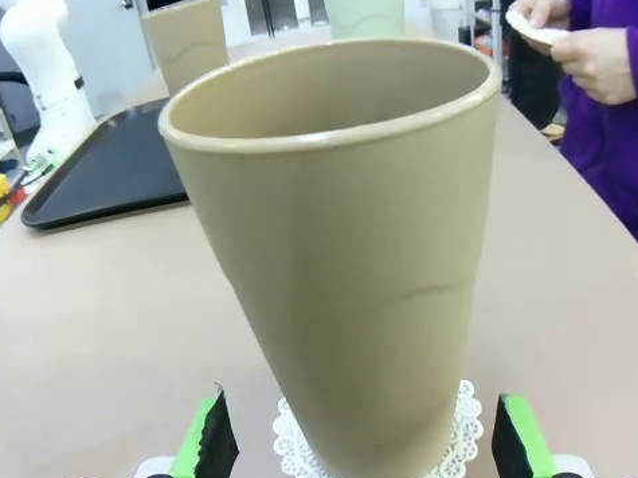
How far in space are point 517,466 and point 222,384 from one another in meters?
0.182

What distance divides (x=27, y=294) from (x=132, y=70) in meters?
4.347

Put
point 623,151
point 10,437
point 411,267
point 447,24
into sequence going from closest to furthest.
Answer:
point 411,267, point 10,437, point 623,151, point 447,24

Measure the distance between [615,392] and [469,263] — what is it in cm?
14.5

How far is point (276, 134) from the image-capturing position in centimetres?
16.0

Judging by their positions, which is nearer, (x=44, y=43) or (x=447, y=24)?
(x=44, y=43)

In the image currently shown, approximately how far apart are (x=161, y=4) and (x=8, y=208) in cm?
344.8

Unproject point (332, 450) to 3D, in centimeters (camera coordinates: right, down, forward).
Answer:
(0.4, 7.8, 16.9)

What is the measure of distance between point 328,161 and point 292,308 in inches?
1.73

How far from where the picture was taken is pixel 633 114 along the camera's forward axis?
443mm

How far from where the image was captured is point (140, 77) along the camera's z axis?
4.148 m

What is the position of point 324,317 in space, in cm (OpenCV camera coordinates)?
(0.1, 1.9, 11.6)

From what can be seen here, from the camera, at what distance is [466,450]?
0.194 metres

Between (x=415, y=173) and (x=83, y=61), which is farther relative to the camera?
(x=83, y=61)

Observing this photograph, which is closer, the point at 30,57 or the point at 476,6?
the point at 30,57

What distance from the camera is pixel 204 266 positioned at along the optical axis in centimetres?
34.4

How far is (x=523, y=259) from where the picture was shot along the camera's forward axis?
0.952 ft

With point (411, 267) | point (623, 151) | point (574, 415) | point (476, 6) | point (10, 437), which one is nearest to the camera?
point (411, 267)

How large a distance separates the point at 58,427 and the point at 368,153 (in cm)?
25.5

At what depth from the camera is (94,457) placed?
0.221 meters

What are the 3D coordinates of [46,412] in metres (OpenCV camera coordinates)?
(-0.168, 0.102, 0.250)

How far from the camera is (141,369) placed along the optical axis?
10.61 inches

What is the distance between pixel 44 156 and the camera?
911mm
